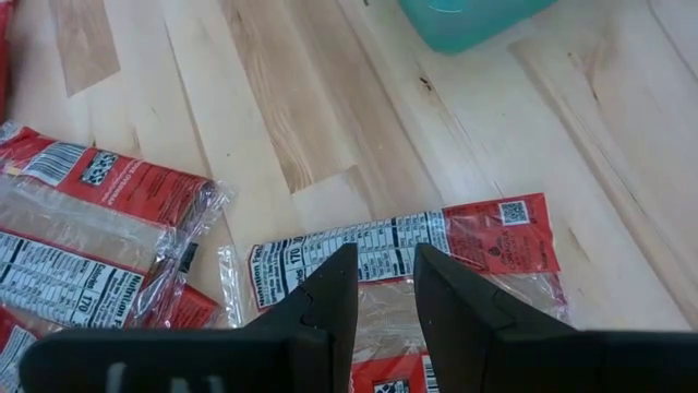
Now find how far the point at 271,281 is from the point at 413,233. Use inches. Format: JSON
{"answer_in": 3.1}
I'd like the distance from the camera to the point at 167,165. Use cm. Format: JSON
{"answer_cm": 23.6}
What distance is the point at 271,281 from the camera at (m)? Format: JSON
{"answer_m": 0.188}
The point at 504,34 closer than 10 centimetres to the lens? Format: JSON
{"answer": false}
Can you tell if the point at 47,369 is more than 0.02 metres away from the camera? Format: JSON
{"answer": true}
